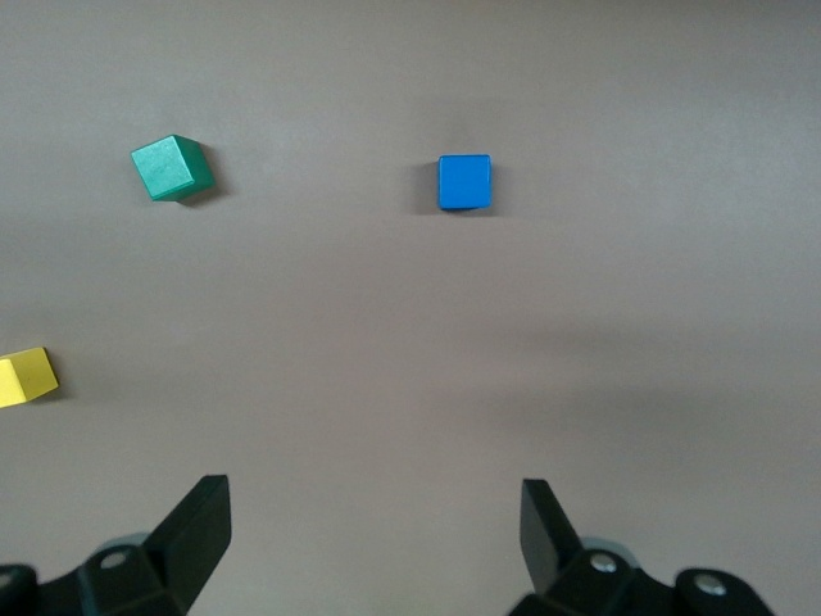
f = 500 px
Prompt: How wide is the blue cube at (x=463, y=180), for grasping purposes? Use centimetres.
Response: 5.3

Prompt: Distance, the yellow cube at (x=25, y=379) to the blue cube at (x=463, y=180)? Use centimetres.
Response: 51.0

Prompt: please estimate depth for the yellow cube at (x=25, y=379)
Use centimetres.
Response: 52.9

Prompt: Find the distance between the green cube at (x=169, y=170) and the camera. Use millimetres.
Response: 476

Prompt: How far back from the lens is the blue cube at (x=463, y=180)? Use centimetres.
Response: 48.0

